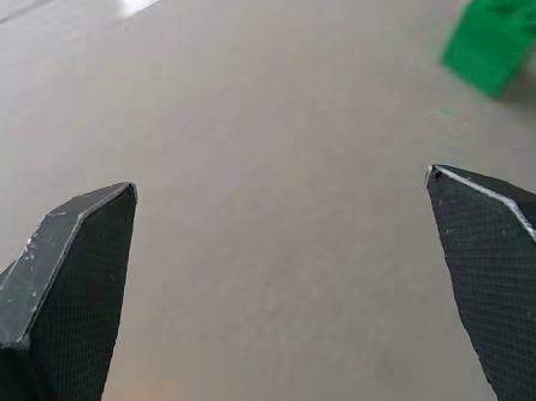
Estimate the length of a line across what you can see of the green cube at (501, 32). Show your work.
Physical span ≈ 3.3 cm
Edge pixels: (466, 5), (530, 54)
Span in the image = √((530 - 466)² + (54 - 5)²) = 81 px
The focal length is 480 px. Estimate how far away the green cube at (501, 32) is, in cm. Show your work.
Distance from the camera = focal length · physical span / span in the image = 480 · 3.3 / 81 = 19.6 cm
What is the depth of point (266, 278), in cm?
16.9
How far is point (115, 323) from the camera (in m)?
0.084
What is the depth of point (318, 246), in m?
0.175
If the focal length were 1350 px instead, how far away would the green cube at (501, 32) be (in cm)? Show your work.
Distance from the camera = focal length · physical span / span in the image = 1350 · 3.3 / 81 = 55.0 cm
